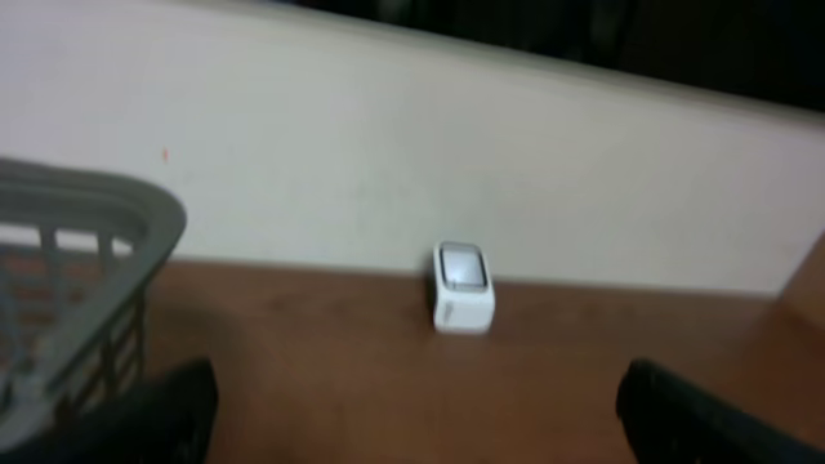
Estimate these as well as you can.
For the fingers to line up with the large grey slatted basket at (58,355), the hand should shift 14.1 cm left.
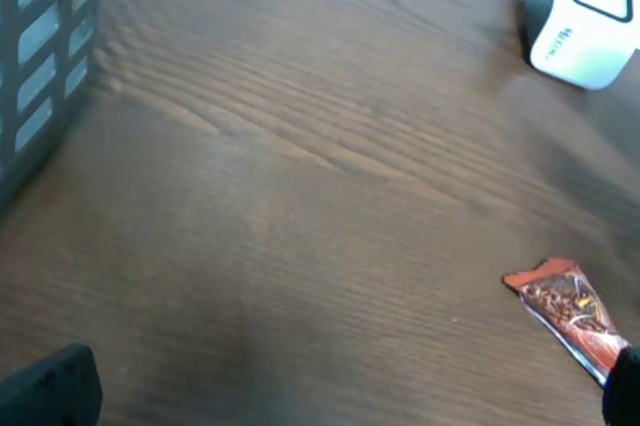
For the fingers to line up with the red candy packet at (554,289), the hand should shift 12.4 cm right.
